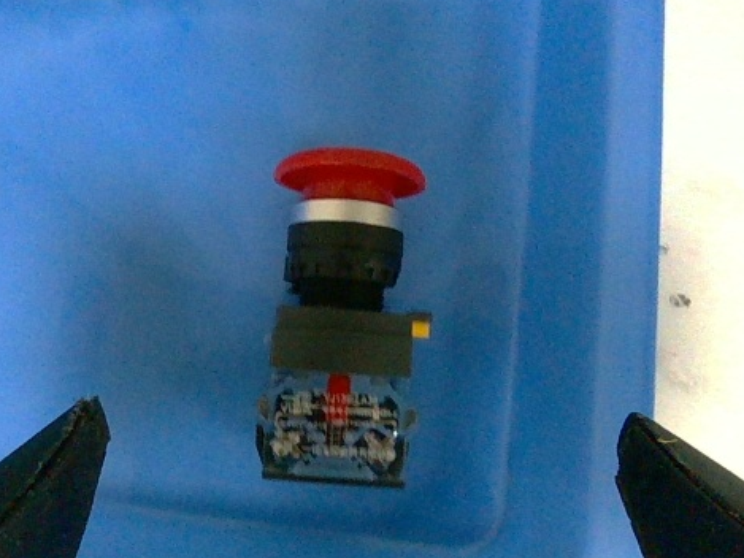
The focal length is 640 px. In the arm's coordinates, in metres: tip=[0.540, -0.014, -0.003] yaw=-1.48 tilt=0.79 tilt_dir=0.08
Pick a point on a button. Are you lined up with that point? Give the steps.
Button: at (343, 330)
Going straight down, the gripper lands at: (327, 418)
Gap right in the picture ≈ 0.003 m
Gap up in the picture ≈ 0.020 m
Picture right, in the arm's axes = (cos(yaw), sin(yaw)) = (cos(-1.48), sin(-1.48)) = (0.091, -0.996)
Picture up, in the arm's axes = (-sin(yaw), cos(yaw)) = (0.996, 0.091)
Move = gap right × picture right + gap up × picture up = 0.003 × (0.091, -0.996) + 0.020 × (0.996, 0.091) = (0.020, -0.001) m
New position = tip + move = (0.540, -0.014) + (0.020, -0.001) = (0.560, -0.015) m
Length of the move = √(0.020² + (-0.001)²) = 0.02002 m
Lined up (within 0.02 m)? 0.02002 ≥ 0.02, so no
